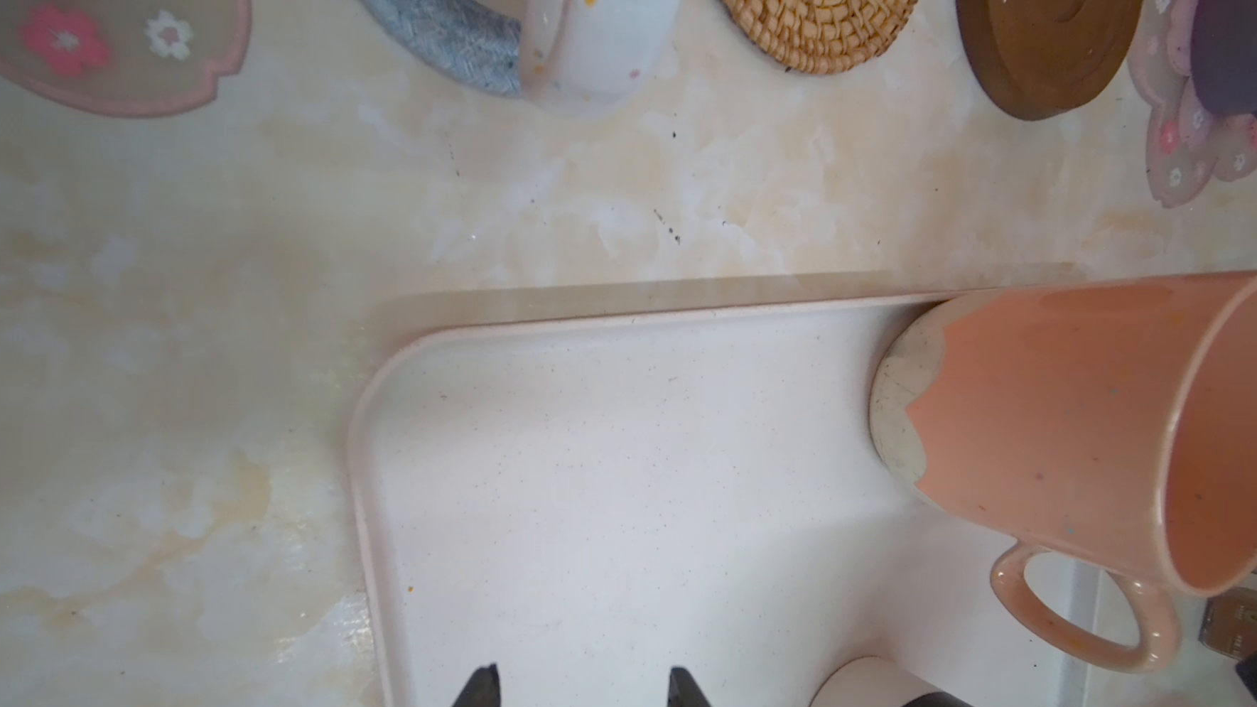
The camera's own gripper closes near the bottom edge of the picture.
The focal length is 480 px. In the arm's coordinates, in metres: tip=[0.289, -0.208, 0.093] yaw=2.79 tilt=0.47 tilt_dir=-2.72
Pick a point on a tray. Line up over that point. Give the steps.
Tray: pixel (632, 504)
Going straight down, the gripper lands at: (509, 541)
Offset right in the picture ~ 0.046 m
Offset up in the picture ~ 0.007 m
Picture right, in the arm's axes = (cos(yaw), sin(yaw)) = (cos(2.79), sin(2.79)) = (-0.939, 0.344)
Picture up, in the arm's axes = (-sin(yaw), cos(yaw)) = (-0.344, -0.939)
Move = offset right * picture right + offset up * picture up = 0.046 * (-0.939, 0.344) + 0.007 * (-0.344, -0.939) = (-0.046, 0.009) m
Target = tip + move = (0.289, -0.208) + (-0.046, 0.009) = (0.243, -0.199) m
Distance to move = sqrt((-0.046)**2 + 0.009**2) = 0.047 m
Already lined up (within 0.02 m)? 0.047 >= 0.02, so no
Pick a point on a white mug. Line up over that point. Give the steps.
White mug: pixel (589, 42)
Going straight down, the gripper lands at: (509, 541)
Offset right in the picture ~ -0.001 m
Offset up in the picture ~ 0.106 m
Picture right, in the arm's axes = (cos(yaw), sin(yaw)) = (cos(2.79), sin(2.79)) = (-0.939, 0.344)
Picture up, in the arm's axes = (-sin(yaw), cos(yaw)) = (-0.344, -0.939)
Move = offset right * picture right + offset up * picture up = -0.001 * (-0.939, 0.344) + 0.106 * (-0.344, -0.939) = (-0.036, -0.100) m
Target = tip + move = (0.289, -0.208) + (-0.036, -0.100) = (0.253, -0.308) m
Distance to move = sqrt((-0.036)**2 + (-0.100)**2) = 0.106 m
Already lined up (within 0.02 m)? 0.106 >= 0.02, so no
